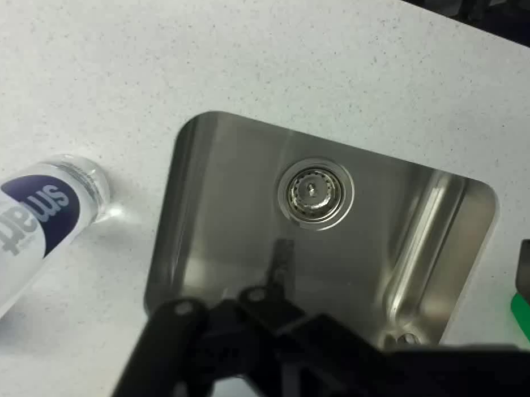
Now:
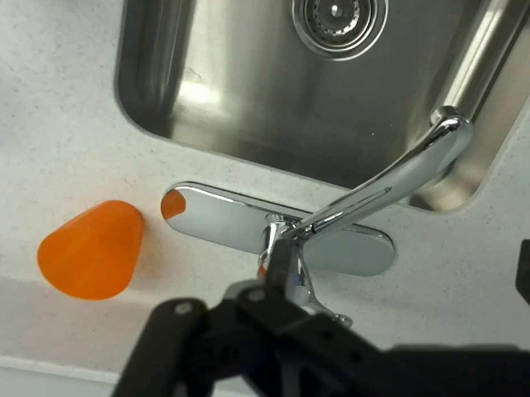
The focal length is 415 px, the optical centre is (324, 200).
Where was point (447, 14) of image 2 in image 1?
[401, 192]
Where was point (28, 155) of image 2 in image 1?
[67, 358]
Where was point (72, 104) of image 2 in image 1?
[109, 317]
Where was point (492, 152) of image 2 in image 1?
[448, 310]
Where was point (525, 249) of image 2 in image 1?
on the gripper
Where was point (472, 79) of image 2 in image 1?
[426, 240]
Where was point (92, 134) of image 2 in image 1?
[124, 337]
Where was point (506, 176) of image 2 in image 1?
[460, 332]
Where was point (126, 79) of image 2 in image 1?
[151, 288]
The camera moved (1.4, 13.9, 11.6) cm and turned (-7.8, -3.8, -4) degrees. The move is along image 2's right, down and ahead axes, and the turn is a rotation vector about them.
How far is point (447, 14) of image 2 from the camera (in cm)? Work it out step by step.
Match in image 1: (401, 192)
Lens distortion: small
Without the rotation = (401, 192) rotated by (7.8, 3.8, 4) degrees = (433, 141)
Parallax in y = 141 - 14 = 127 px
Pixels from centre = 141 - 200 = -59 px
Depth = (focal length × move down - pixels from centre × move ahead) / parallax = (415 × 13.9 - (-59) × 11.6) / 127 = (5768.5 - (-684.4)) / 127 = 6452.9 / 127 = 50.8 cm
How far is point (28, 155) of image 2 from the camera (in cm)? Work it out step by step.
Match in image 1: (67, 358)
Lens distortion: small
Without the rotation = (67, 358) rotated by (7.8, 3.8, 4) degrees = (105, 276)
Parallax in y = 276 - 155 = 121 px
Pixels from centre = 276 - 200 = 76 px
Depth = (focal length × move down - pixels from centre × move ahead) / parallax = (415 × 13.9 - 76 × 11.6) / 121 = (5768.5 - 881.6) / 121 = 4886.9 / 121 = 40.4 cm
